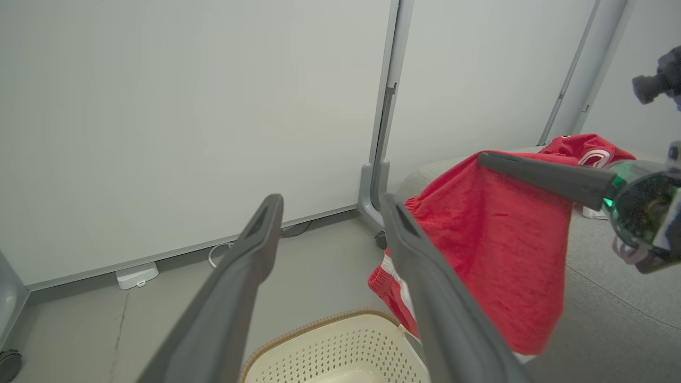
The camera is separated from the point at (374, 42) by 71 centimeters.
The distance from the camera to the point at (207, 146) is 62 centimeters.
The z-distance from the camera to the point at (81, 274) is 60 centimeters.
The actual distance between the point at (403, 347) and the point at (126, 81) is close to 73 centimeters.
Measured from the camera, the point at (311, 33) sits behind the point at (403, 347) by 17 centimeters.
